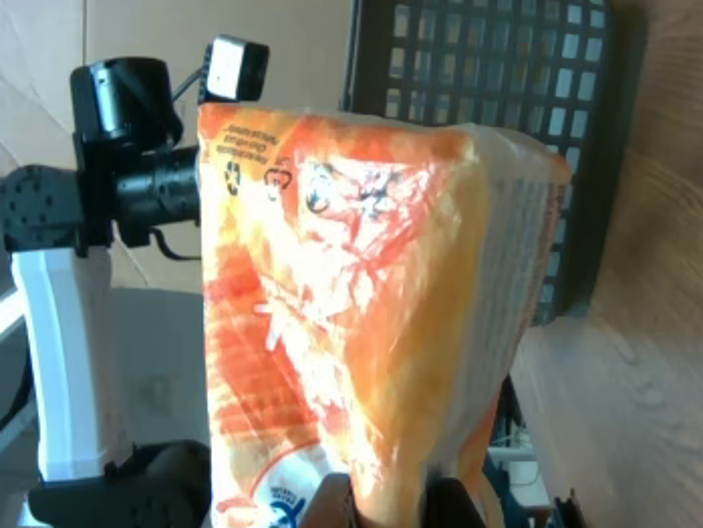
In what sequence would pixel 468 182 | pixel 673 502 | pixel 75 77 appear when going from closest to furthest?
pixel 468 182 < pixel 673 502 < pixel 75 77

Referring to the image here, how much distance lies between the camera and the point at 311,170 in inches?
3.07

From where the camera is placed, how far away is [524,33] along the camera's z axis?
23.09 inches

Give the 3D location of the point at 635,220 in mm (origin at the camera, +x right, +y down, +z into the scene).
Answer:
(262, -40, 580)

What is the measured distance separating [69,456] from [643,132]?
56.3 cm

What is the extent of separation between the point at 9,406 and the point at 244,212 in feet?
13.119

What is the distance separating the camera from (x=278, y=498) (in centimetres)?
9.6

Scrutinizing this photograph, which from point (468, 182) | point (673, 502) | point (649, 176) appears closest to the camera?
point (468, 182)

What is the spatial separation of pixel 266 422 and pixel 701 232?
452 millimetres

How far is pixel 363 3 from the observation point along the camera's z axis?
578 mm

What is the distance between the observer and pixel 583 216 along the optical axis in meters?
0.651

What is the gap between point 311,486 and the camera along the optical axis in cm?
9.3

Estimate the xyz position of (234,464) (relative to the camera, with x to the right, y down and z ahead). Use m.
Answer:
(-0.017, 0.030, 0.099)

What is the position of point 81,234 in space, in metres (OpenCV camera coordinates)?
(-0.198, -0.022, 0.502)

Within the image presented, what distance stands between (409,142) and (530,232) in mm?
20

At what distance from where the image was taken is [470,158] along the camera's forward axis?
6.7cm

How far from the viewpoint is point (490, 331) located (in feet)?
0.249

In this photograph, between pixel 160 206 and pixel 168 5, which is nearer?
pixel 160 206

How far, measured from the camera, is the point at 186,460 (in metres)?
0.538

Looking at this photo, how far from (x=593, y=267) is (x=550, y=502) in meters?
0.276

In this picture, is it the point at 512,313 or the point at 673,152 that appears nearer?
the point at 512,313

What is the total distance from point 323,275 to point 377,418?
0.018 m

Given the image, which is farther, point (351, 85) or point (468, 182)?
point (351, 85)
